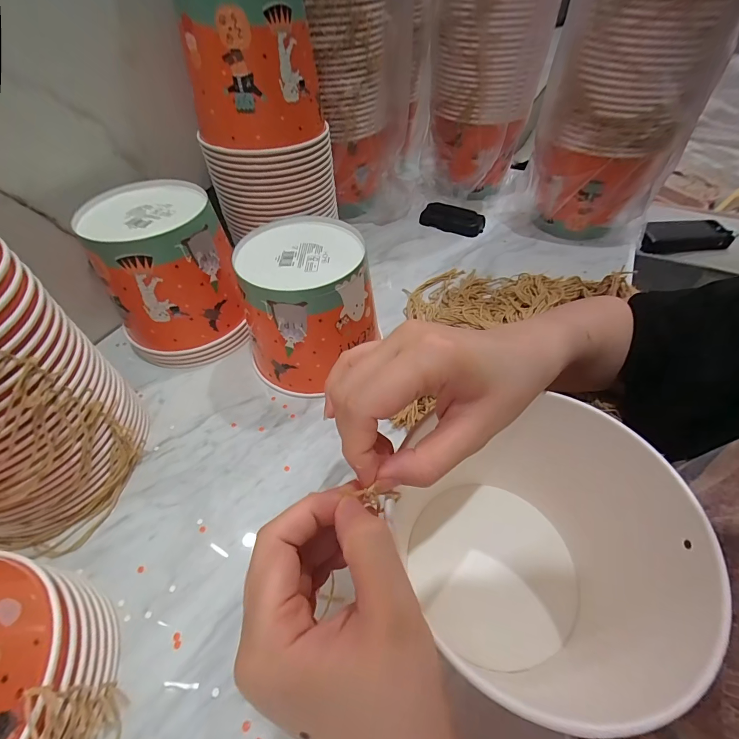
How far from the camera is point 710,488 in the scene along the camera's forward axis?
0.763ft

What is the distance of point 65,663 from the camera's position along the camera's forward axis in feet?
0.723

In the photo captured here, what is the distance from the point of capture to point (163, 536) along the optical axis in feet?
1.057

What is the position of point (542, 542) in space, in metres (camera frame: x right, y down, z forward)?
(0.140, 0.141, 0.299)

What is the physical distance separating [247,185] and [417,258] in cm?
26.5

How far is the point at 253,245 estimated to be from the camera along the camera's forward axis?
1.224 ft

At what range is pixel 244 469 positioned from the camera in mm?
360

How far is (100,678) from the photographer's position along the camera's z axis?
0.808 ft

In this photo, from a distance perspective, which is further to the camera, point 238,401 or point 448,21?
point 448,21

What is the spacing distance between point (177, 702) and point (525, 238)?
68.5 cm

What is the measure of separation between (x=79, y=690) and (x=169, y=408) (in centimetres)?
24.1

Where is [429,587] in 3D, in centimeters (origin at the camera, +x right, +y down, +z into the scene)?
(4.6, 16.7, 28.2)

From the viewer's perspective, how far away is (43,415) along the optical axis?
0.269m

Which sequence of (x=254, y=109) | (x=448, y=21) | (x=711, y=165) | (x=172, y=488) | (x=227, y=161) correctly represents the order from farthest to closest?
(x=711, y=165)
(x=448, y=21)
(x=227, y=161)
(x=254, y=109)
(x=172, y=488)

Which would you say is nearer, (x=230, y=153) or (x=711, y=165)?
(x=230, y=153)

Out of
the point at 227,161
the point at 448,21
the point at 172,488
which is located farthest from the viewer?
the point at 448,21

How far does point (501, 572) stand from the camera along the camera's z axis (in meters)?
0.288

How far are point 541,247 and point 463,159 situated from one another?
0.205 meters

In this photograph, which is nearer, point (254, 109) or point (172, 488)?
point (172, 488)

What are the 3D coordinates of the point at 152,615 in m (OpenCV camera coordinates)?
(-0.167, 0.189, 0.284)

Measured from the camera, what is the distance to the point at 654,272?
0.688 meters

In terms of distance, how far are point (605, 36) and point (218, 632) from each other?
2.314 ft

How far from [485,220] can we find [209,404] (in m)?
0.522
